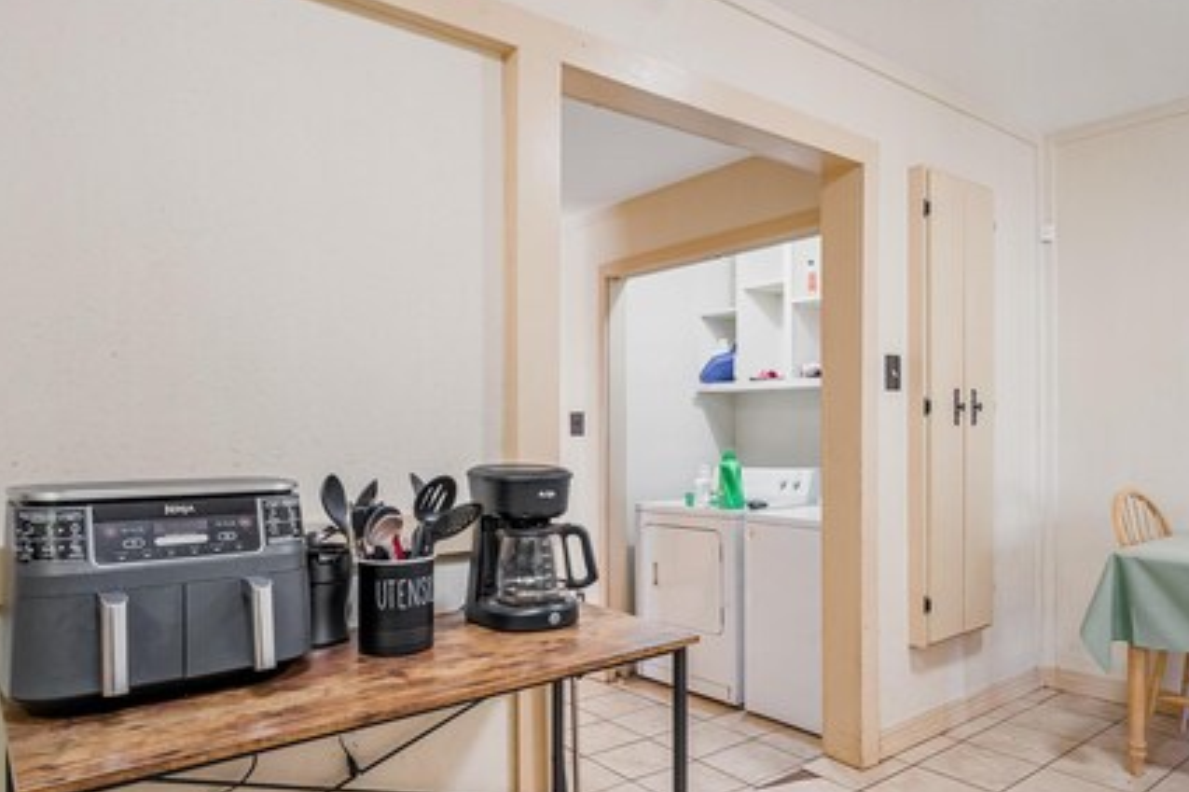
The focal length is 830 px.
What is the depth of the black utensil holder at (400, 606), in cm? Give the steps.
Endpoints: (393, 559), (393, 657)
Real size ≈ 17.3 cm
Size in the image = 657 - 559 = 98 px
Depth = focal length * real size / size in the image = 830 * 17.3 / 98 = 146.5 cm
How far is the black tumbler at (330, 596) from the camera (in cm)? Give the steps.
Endpoints: (328, 530), (328, 647)
Real size ≈ 21.1 cm
Size in the image = 647 - 530 = 117 px
Depth = focal length * real size / size in the image = 830 * 21.1 / 117 = 149.7 cm
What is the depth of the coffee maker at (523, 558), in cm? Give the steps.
Endpoints: (529, 462), (529, 632)
Real size ≈ 34.2 cm
Size in the image = 632 - 462 = 170 px
Depth = focal length * real size / size in the image = 830 * 34.2 / 170 = 167.0 cm
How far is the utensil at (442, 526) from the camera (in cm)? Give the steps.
Endpoints: (414, 513), (482, 513)
Real size ≈ 13.2 cm
Size in the image = 482 - 414 = 68 px
Depth = focal length * real size / size in the image = 830 * 13.2 / 68 = 161.1 cm
